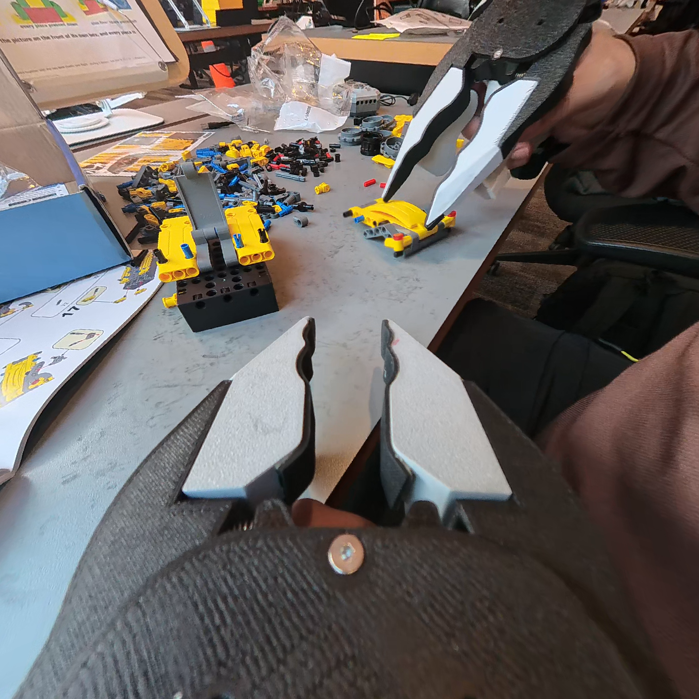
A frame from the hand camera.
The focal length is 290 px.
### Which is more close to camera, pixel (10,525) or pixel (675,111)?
pixel (10,525)

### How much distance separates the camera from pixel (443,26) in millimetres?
604

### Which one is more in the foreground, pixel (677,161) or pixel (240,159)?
pixel (677,161)

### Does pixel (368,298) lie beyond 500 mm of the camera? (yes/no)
No

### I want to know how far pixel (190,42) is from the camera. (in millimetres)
1461

